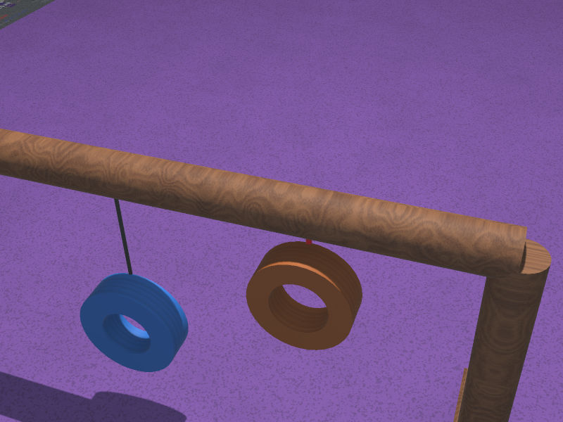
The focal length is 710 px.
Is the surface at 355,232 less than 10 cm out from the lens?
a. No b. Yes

a.

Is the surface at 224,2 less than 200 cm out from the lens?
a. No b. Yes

b.

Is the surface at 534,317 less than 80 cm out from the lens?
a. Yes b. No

a.

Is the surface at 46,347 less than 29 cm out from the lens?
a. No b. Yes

a.

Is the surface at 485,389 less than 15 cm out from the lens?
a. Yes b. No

b.

